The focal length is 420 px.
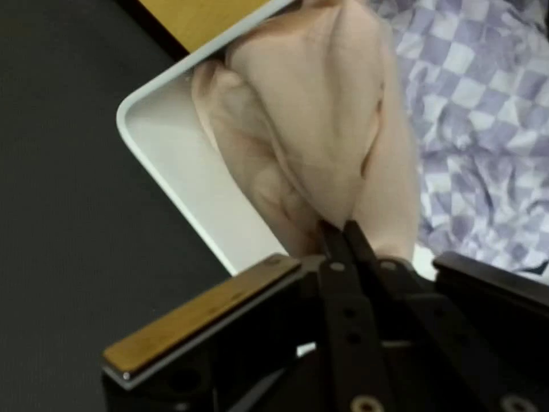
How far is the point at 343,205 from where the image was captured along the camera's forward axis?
0.528 feet

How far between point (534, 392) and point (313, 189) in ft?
0.333

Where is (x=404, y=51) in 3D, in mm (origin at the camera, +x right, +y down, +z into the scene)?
(73, -87, 237)

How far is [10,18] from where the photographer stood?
38.1 cm

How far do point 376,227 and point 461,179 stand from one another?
130 millimetres

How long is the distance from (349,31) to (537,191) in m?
0.175

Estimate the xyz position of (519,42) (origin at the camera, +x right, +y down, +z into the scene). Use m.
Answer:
(0.130, -0.087, 0.224)

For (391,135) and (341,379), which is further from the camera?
(391,135)

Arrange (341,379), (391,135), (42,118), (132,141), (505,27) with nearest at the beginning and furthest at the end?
(341,379) < (391,135) < (505,27) < (132,141) < (42,118)

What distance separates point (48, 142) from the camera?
15.87 inches

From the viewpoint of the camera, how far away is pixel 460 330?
0.308 feet

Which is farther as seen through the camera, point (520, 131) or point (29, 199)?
point (29, 199)

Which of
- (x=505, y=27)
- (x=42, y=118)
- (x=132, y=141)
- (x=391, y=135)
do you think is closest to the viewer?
(x=391, y=135)

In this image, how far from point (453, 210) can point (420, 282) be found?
164 mm

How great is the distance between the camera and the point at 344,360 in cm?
8.3

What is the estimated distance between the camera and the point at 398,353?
0.309 ft

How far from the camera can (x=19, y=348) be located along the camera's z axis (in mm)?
400

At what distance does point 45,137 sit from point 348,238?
359mm

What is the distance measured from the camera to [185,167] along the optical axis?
0.315 m

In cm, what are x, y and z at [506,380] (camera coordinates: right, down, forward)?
(4.2, 3.2, 7.7)

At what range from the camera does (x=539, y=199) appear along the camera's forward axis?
259 millimetres

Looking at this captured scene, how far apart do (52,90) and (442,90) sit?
34.9cm
